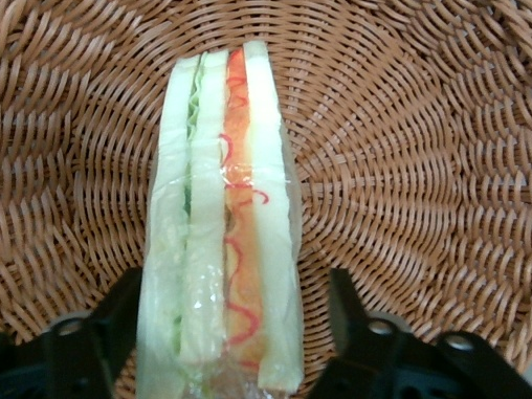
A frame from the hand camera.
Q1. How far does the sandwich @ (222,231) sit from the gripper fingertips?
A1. approx. 3.9 cm

